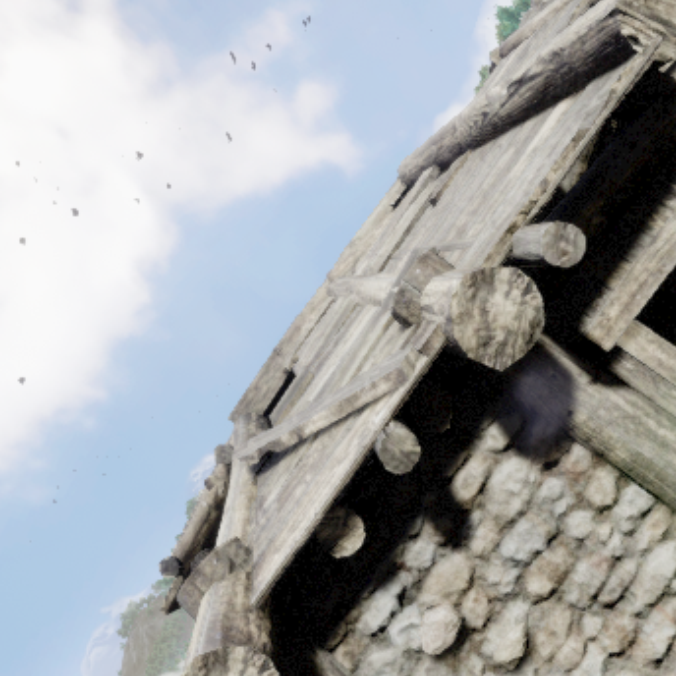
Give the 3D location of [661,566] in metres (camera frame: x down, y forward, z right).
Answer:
(1.41, 3.55, 2.00)

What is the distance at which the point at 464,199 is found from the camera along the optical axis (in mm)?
5719

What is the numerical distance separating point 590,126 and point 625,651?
324 cm

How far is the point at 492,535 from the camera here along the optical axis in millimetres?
3940

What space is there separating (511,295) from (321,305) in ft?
20.9

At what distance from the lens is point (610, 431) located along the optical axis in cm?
370

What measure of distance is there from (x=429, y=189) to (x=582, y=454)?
4.60 m

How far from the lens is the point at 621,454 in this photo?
3.69m

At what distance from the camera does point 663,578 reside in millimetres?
3534

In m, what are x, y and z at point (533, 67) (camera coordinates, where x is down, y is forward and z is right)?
(-2.16, 4.97, 1.59)

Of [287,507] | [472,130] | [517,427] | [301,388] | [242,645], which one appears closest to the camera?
[242,645]

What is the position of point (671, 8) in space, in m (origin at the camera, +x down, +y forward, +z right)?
(-2.07, 3.77, 2.10)

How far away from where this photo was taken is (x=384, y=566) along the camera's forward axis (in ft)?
13.5

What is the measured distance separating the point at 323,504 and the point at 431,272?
1702 millimetres

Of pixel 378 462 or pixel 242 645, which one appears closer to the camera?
pixel 242 645

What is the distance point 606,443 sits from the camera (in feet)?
12.3

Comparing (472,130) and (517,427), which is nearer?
(517,427)

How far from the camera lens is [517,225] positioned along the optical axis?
3759mm

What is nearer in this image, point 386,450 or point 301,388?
point 386,450

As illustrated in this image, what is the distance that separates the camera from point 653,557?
11.7 feet

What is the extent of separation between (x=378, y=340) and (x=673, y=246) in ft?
7.43

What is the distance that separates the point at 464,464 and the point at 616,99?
2.50 meters

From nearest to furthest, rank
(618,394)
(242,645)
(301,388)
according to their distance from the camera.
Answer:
(242,645)
(618,394)
(301,388)
